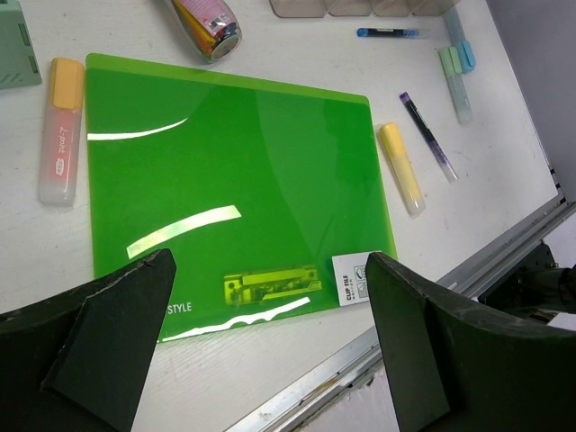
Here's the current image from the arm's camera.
**If you swept your gaze across the photo from one side edge to the other, which edge, left or right, should you start from to reach the orange highlighter at 58,168 as early as possible?**
left

**If depth keying removed only the more distant of the orange highlighter at 58,168 and the yellow highlighter at 412,197, would the yellow highlighter at 412,197 stay in the picture?**
no

**Suppose two grippers wait at opposite side edges of the image. Which one, left or right, has the longer reach to the orange highlighter at 58,168?**
right

**To bring the yellow highlighter at 412,197 and the gripper together by moving only the yellow highlighter at 412,197, which way should it go in the camera view: left or right?**
left

**In photo terms, if a rope tied to the yellow highlighter at 412,197 is pulled leftwards, does the yellow highlighter at 412,197 move away from the centre or toward the centre?**
toward the centre

